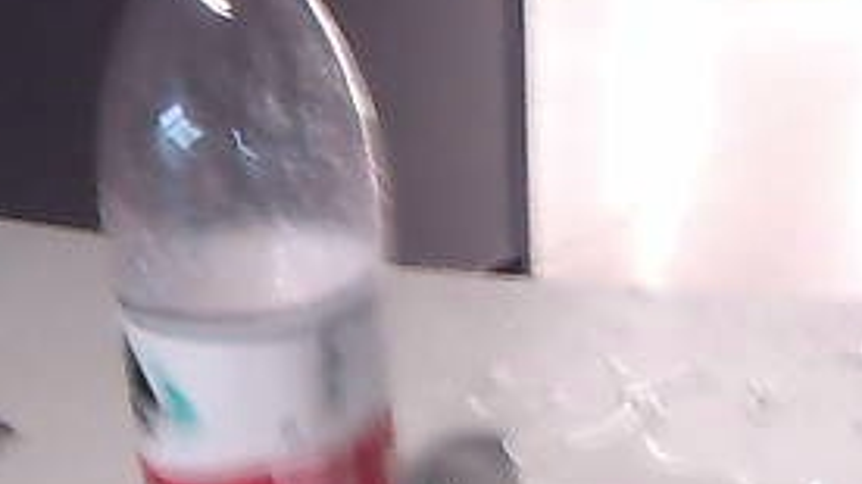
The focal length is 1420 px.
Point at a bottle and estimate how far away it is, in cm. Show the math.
Pixel: (238, 148)
Opposite edges: (112, 253), (386, 244)
Size in the image = √((386 − 112)² + (253 − 244)²) = 274 px
True size ≈ 6.3 cm
Depth = focal length × true size ÷ size in the image = 1420 × 6.3 ÷ 274 = 32.6 cm
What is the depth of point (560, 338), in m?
0.629
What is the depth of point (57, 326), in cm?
63.8
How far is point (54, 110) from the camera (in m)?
1.658
